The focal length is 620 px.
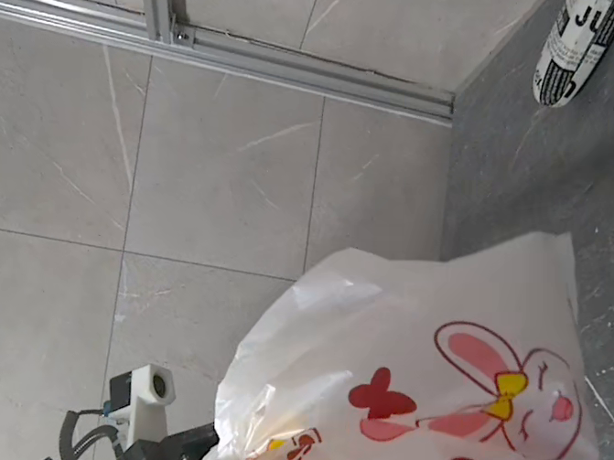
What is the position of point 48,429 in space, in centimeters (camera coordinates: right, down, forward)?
(-33.0, 24.3, 78.4)

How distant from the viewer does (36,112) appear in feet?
2.851

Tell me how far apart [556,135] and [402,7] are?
0.948 ft

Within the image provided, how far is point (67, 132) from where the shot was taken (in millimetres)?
869

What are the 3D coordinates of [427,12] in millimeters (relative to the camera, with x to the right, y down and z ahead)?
(150, -240, 791)

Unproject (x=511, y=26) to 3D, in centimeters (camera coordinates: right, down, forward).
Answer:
(25.0, -22.2, 77.3)

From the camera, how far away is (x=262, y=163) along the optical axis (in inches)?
35.54

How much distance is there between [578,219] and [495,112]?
0.246 m

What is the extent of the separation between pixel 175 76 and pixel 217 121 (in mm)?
79

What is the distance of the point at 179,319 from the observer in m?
0.839

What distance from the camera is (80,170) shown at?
0.861m

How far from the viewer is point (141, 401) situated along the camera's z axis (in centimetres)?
50.5

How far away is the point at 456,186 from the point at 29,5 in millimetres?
607

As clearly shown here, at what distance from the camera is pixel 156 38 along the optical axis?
0.903m

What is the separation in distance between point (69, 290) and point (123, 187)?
147 millimetres

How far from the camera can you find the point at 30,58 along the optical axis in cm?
88.3

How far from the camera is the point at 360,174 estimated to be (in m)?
0.923
